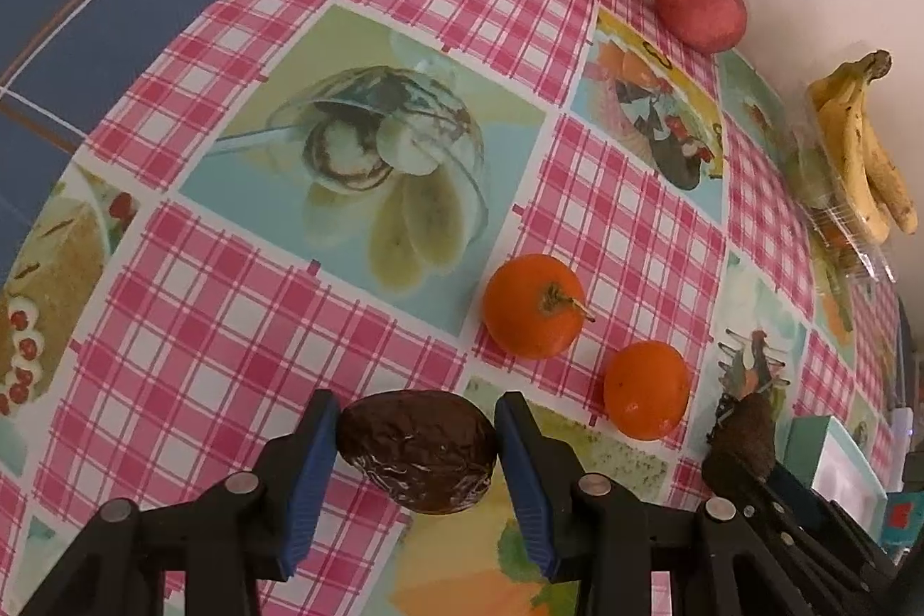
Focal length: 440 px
Camera stays still; the orange located at (647, 376) moves. Right or left to be horizontally centred?

left

From the tangerine located at (533, 312), in which camera directions and by how much does the orange located at (647, 376) lie? Left/right, up/down, forward/back please.

right 1.9 inches, then down 1.0 inches, then forward 0.3 inches

Is the measured width of the tangerine below 2 inches? (yes/no)

yes

